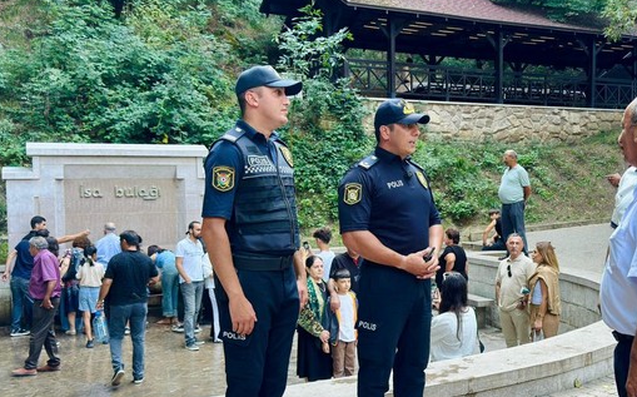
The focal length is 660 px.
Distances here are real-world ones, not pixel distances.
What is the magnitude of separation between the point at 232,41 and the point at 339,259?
57.5 ft

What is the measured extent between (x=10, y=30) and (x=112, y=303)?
54.1 ft

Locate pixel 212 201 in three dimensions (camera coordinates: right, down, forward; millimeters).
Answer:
(-502, 14, 3261)

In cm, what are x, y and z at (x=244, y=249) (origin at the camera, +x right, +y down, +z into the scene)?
(-36, 26, 336)

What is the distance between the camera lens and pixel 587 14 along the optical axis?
77.7ft

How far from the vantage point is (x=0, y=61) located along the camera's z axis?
18991mm

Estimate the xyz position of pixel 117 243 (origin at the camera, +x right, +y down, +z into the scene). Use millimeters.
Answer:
(-3283, 753, 11374)

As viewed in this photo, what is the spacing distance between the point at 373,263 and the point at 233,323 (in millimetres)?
893

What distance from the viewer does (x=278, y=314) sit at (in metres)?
3.43

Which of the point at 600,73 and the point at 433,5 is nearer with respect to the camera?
the point at 433,5

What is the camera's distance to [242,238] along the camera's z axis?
3.36 meters

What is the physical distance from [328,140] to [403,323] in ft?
50.3

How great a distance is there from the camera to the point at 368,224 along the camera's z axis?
3.72 m

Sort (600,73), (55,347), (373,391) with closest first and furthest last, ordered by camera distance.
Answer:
(373,391) < (55,347) < (600,73)

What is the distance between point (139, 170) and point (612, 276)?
11.4 metres

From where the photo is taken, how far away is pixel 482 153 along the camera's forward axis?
20.2 meters

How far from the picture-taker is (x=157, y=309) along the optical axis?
1225 centimetres

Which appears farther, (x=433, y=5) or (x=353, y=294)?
(x=433, y=5)

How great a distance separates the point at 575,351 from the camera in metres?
5.29

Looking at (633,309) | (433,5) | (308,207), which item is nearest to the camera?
(633,309)

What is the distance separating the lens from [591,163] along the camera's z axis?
2097 centimetres

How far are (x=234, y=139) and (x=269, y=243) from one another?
1.79 feet

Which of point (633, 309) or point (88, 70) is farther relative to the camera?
point (88, 70)
